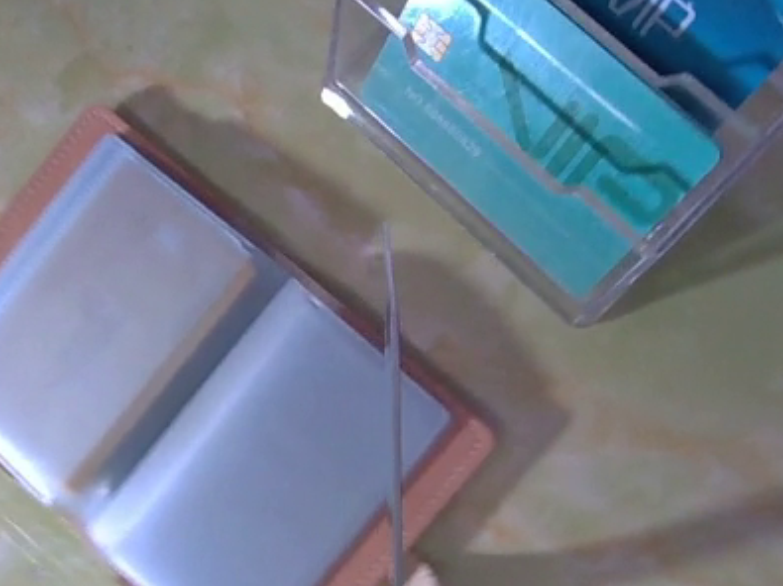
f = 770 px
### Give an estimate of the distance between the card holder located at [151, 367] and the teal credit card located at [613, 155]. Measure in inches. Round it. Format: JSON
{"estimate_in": 5}

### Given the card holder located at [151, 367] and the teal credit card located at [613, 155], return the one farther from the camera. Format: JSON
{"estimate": "card holder"}

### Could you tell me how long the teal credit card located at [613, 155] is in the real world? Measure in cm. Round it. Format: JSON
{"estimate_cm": 8}

